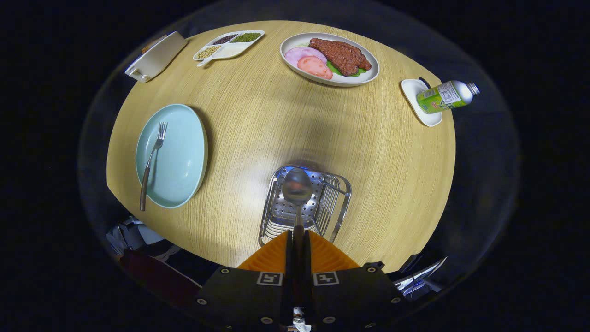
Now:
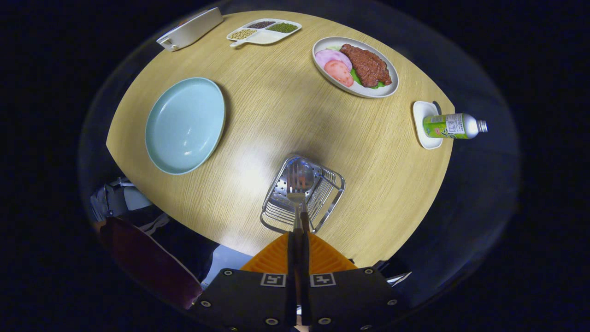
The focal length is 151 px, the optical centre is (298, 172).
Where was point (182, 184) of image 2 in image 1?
[184, 216]
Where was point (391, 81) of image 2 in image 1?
[370, 65]
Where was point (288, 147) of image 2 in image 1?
[280, 158]
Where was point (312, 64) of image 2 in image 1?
[285, 65]
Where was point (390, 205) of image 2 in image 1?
[409, 197]
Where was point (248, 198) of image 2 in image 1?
[251, 221]
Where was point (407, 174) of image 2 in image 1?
[418, 160]
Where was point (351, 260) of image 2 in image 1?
[381, 263]
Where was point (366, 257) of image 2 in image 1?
[396, 255]
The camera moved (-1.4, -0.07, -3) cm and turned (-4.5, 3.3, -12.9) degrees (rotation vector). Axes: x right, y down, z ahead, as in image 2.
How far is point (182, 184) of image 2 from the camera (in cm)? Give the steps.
Match in image 1: (184, 216)
Lens distortion: too large to triangulate
Depth ≈ 24.1 cm
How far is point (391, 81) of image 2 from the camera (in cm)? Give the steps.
Match in image 1: (370, 65)
Lens distortion: too large to triangulate
Depth ≈ 22.2 cm
